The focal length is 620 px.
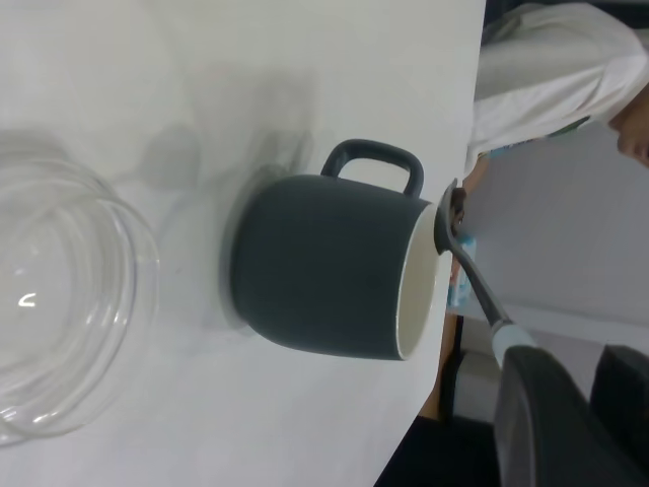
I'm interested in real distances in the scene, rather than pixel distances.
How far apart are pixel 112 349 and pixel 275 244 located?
88 millimetres

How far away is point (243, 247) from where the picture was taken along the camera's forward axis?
1.002 feet

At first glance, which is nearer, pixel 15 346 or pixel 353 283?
pixel 15 346

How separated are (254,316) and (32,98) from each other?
15.2 centimetres

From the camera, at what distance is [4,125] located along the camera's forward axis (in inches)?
7.43

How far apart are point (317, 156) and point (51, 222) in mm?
215

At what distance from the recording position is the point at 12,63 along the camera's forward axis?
0.615ft

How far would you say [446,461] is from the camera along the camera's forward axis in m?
1.24

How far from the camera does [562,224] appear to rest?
1657mm

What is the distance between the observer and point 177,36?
255mm

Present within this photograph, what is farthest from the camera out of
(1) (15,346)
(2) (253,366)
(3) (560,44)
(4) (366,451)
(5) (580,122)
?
(5) (580,122)

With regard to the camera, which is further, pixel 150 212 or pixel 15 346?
pixel 150 212

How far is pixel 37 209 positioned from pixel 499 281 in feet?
5.59

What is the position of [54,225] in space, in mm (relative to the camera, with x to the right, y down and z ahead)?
(-94, -8, 212)

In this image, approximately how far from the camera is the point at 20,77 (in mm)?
191

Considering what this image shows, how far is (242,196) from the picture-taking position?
12.70 inches

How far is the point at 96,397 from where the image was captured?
0.809 ft

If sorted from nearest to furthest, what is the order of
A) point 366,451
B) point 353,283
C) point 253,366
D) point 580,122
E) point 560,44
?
point 353,283
point 253,366
point 366,451
point 560,44
point 580,122

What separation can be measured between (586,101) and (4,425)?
1.00 m

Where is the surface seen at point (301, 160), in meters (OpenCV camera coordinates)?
(-0.018, -0.055, 0.380)

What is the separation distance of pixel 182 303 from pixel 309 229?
0.07 metres

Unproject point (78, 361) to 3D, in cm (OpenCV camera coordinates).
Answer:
(-9.4, 4.1, 23.3)

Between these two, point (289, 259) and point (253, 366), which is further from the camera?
point (253, 366)
